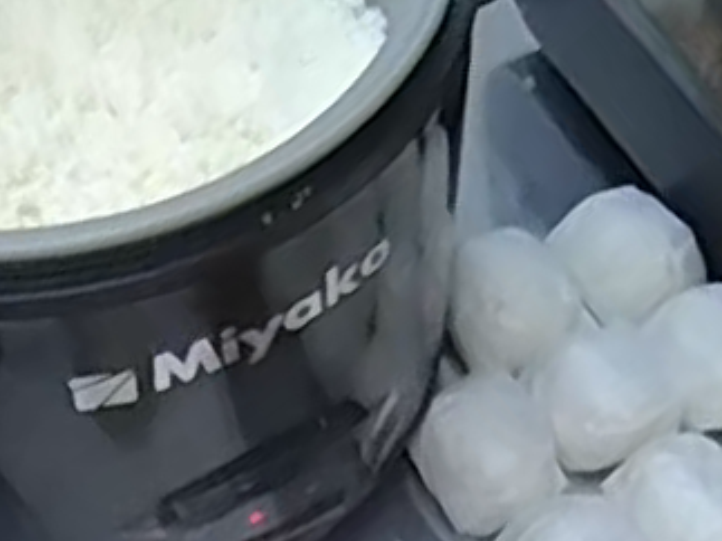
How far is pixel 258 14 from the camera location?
0.73 m

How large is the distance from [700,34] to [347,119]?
313 millimetres

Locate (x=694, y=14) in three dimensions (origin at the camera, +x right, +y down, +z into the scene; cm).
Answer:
(19.1, -14.7, 79.3)

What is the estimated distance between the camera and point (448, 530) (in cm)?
76.9

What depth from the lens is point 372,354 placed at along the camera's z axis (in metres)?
0.70

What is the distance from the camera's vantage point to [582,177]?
3.197 feet

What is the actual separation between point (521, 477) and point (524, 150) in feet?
1.13

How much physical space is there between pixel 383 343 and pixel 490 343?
112mm

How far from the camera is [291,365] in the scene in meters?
0.71

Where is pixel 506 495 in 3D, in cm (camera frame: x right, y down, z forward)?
(7.7, 11.9, 73.5)

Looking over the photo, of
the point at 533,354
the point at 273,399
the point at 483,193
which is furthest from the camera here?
the point at 483,193

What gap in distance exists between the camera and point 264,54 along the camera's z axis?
0.69 metres

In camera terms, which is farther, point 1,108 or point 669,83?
point 669,83

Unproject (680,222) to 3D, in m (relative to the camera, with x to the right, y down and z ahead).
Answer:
(0.193, -0.029, 0.837)

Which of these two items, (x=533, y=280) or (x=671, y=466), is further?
(x=533, y=280)

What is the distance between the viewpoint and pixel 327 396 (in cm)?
71.6

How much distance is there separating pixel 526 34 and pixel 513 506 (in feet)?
1.24

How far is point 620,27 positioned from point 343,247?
0.30 metres

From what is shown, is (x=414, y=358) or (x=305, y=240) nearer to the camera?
(x=305, y=240)

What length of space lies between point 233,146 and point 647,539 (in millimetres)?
302

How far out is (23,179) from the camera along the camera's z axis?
64.5 cm

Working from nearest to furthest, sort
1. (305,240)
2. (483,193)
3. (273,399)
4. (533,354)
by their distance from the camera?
1. (305,240)
2. (273,399)
3. (533,354)
4. (483,193)

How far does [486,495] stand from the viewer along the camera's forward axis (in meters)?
0.74
